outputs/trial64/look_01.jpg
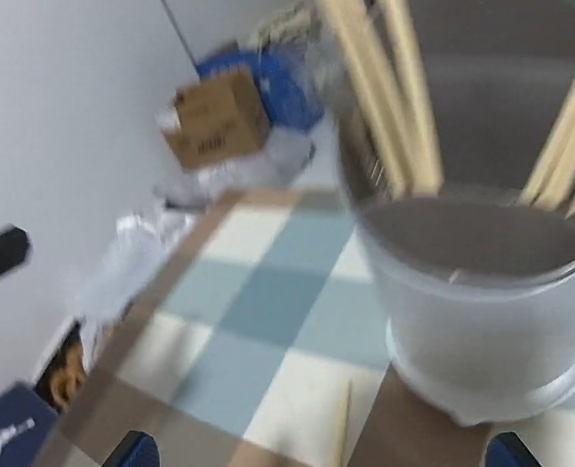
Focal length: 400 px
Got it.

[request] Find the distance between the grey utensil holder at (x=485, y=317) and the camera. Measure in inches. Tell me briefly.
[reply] The depth is 4.2 inches.
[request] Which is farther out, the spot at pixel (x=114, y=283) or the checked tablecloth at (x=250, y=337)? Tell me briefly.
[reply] The spot at pixel (x=114, y=283) lies farther out.
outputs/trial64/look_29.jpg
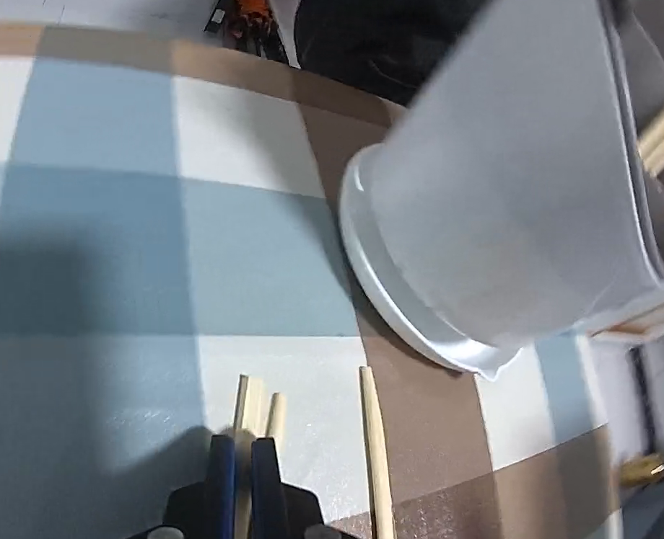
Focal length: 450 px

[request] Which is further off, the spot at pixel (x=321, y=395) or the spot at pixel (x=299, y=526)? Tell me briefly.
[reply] It would be the spot at pixel (x=321, y=395).
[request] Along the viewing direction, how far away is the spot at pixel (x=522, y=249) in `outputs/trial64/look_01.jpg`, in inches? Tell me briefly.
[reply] That's 4.1 inches.
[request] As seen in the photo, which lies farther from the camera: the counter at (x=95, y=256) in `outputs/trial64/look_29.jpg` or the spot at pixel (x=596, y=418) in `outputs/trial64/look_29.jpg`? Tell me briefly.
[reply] The spot at pixel (x=596, y=418) in `outputs/trial64/look_29.jpg` is further.
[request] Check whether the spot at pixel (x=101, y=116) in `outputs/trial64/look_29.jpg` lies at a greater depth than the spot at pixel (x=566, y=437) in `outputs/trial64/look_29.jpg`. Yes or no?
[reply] no
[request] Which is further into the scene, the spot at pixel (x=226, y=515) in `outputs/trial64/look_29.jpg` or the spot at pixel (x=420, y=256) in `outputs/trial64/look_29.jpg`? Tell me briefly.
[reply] The spot at pixel (x=420, y=256) in `outputs/trial64/look_29.jpg`, I'd say.
